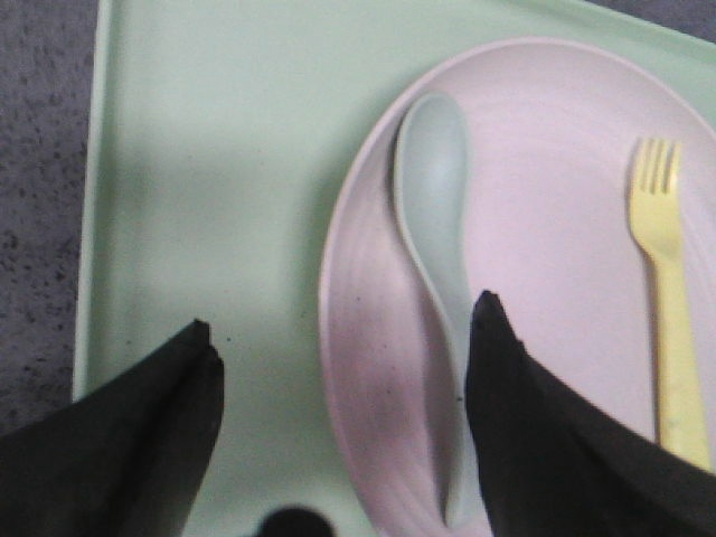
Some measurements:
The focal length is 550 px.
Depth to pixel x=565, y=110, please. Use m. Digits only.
0.252
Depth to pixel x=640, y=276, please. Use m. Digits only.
0.253
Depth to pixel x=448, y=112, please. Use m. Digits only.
0.209
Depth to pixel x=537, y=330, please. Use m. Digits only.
0.223
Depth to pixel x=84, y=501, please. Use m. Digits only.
0.067
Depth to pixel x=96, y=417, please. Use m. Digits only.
0.076
